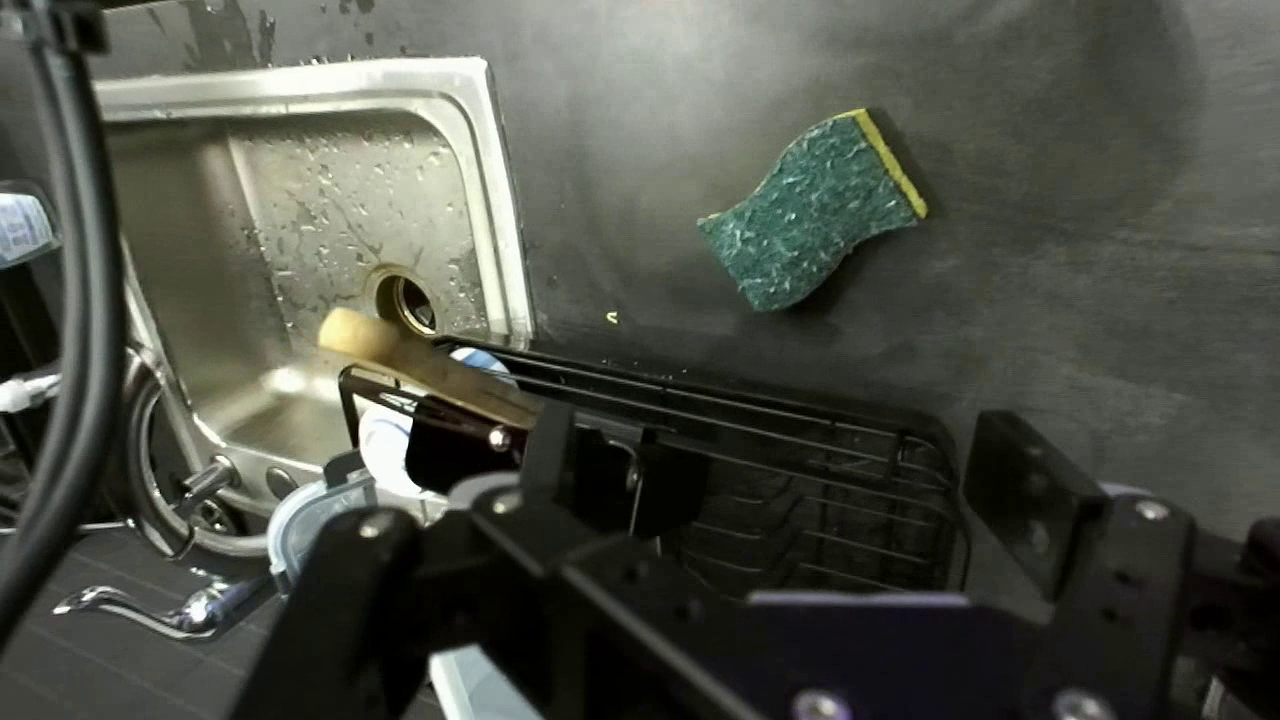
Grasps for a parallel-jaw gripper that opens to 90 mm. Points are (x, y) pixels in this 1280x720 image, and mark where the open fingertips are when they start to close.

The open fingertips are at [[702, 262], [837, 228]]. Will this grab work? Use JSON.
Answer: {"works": false, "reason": "finger_hits_object"}

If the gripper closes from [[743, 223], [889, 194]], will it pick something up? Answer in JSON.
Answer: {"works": false, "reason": "too_narrow"}

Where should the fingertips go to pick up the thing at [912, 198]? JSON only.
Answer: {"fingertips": [[764, 148], [857, 272]]}

